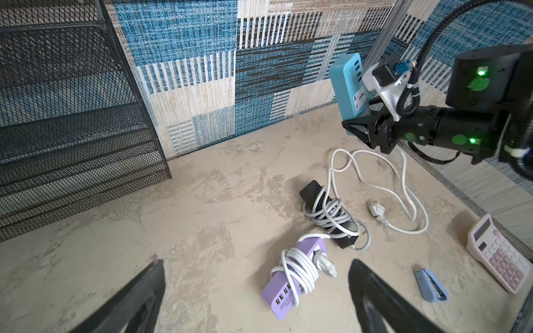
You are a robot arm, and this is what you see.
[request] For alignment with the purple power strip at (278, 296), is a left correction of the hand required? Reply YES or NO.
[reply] NO.
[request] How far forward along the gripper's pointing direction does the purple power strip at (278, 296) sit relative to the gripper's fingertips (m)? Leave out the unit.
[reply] 0.132
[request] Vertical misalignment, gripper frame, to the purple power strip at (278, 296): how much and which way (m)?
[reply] down by 0.261
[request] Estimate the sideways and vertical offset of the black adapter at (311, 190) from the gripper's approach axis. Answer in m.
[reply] right by 0.133 / down by 0.179
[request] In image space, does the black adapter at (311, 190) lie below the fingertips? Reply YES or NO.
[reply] NO.
